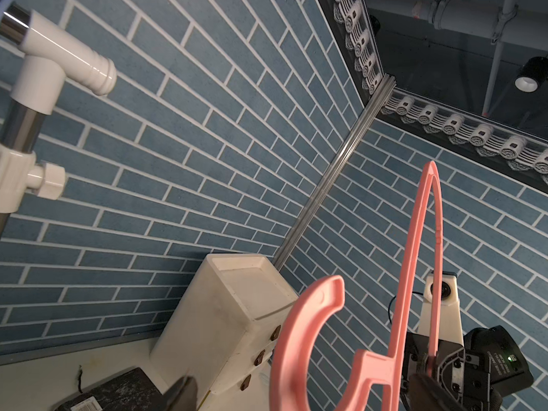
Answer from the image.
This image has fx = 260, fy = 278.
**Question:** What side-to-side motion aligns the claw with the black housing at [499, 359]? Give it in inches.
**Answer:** Best guess: 9 inches right.

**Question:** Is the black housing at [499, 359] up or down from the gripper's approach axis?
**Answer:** The gripper should go down.

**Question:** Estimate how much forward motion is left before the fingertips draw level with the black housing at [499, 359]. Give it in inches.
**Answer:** I'd say 6 inches.

